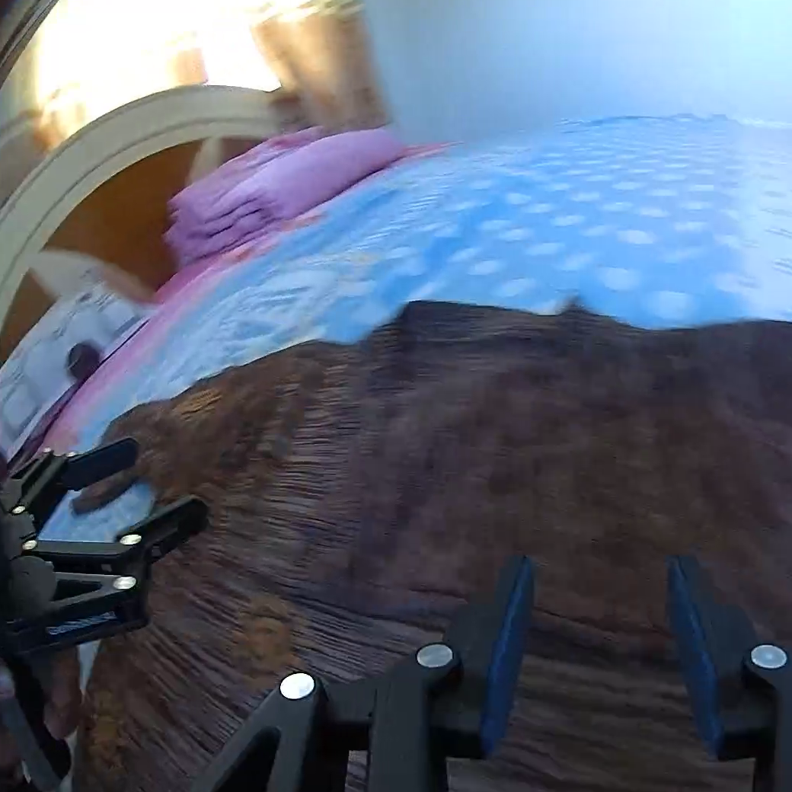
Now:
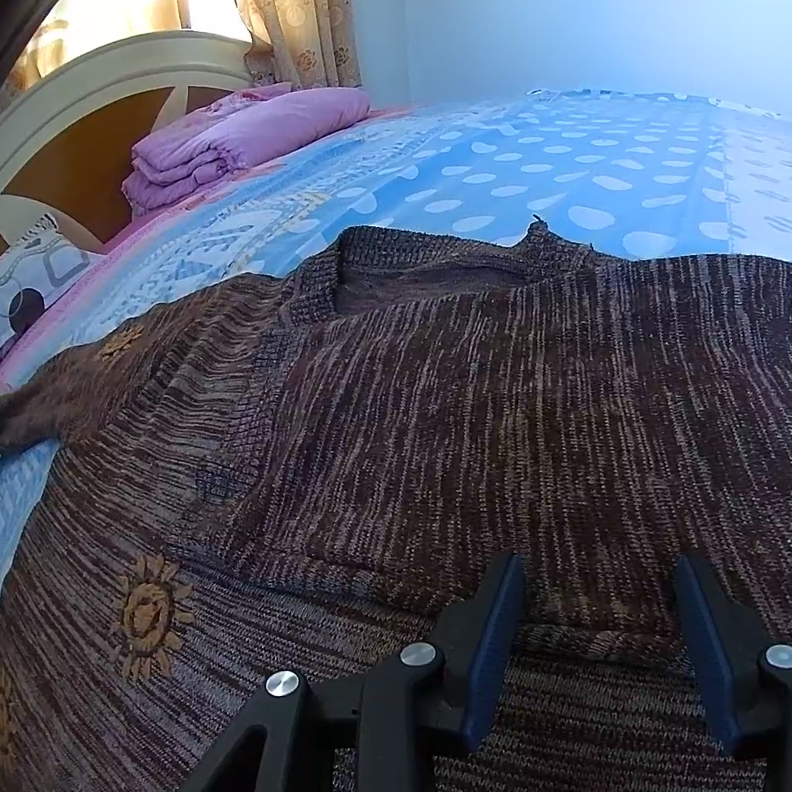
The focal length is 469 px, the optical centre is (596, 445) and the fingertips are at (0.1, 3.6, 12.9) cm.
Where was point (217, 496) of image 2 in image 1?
[322, 545]
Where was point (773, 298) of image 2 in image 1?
[769, 357]
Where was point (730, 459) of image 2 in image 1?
[725, 501]
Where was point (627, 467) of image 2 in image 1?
[642, 508]
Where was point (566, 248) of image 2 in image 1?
[596, 322]
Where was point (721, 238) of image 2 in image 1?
[732, 291]
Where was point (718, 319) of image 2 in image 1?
[720, 380]
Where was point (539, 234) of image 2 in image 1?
[574, 311]
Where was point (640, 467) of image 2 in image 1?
[653, 508]
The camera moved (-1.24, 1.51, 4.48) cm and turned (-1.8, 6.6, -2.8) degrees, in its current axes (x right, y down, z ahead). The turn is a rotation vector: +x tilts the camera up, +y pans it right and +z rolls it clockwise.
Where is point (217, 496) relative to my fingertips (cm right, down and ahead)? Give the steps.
In image 1: (322, 545)
Lens distortion: too large to triangulate
Estimated depth: about 13.2 cm
Right of the camera: about -14.2 cm
Down from the camera: about 1.9 cm
From the fingertips = (right, down, depth) - fingertips = (-14.2, 1.9, 13.2) - (0.1, 3.6, 12.9) = (-14.3, -1.7, 0.3) cm
Between the fingers? no
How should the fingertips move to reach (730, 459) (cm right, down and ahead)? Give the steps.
In image 1: (725, 501)
Lens distortion: small
With the camera's turn undone = (725, 501) rotated by (1.8, -6.6, 2.8) degrees = (666, 490)
Disparity in x = 666 - 730 = -64 px
Pixels from centre = 666 - 596 = 70 px
Depth = (focal length * move right - pixels from centre * move ahead) / disparity = (469 * (-1.24) - 70 * 4.48) / (-64) = (-581.56 - 313.6) / (-64) = -895.16 / (-64) = 14.0 cm
Right of the camera = (x - centre x) * depth / focal length = (730 - 596) * 14.0 / 469 = 4.0 cm
Down from the camera = (y - centre y) * depth / focal length = (459 - 445) * 14.0 / 469 = 0.4 cm
From the fingertips = (right, down, depth) - fingertips = (4.0, 0.4, 14.0) - (0.1, 3.6, 12.9) = (3.9, -3.2, 1.1) cm
Between the fingers? no
